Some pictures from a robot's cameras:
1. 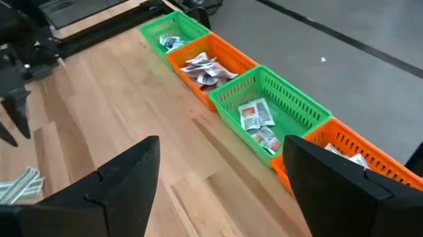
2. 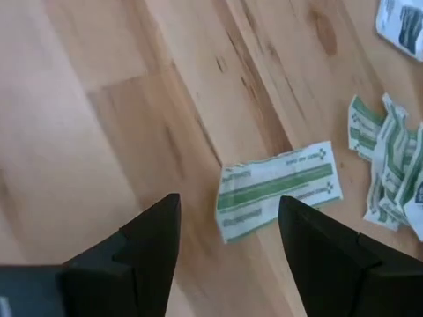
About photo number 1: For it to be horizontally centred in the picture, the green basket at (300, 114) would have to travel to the left.
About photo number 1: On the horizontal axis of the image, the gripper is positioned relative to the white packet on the left.
